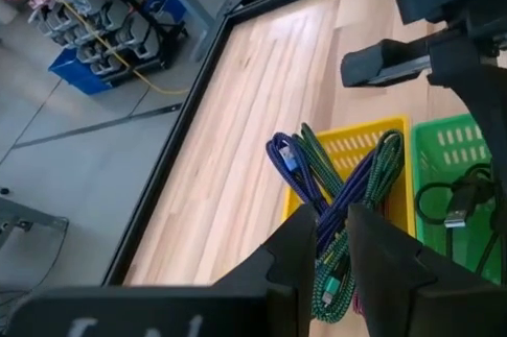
**Question:** How far forward along the gripper's pointing direction does the green basket at [450, 147] sit relative to the gripper's fingertips (centimetres)? Round it. Format: JSON
**Answer:** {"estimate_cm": 17}

**Question:** How far do the arm's fingertips sit from the yellow basket at [349, 142] (centimetres)? Round it. Format: JSON
**Answer:** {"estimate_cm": 22}

**Question:** The green basket at [450, 147] sideways from the fingers: how far (centimetres)? Round it. Format: JSON Use signs: + is left.
**Answer:** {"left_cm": -11}

